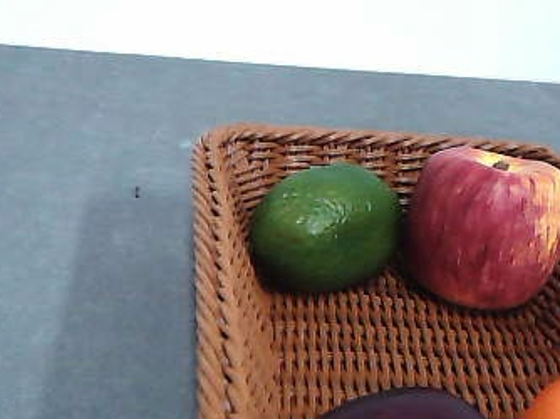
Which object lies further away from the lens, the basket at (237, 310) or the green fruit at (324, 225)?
Looks like the green fruit.
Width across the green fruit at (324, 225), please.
I'd put it at 7.1cm.
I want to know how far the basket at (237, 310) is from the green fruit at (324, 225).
I get 9.4cm.
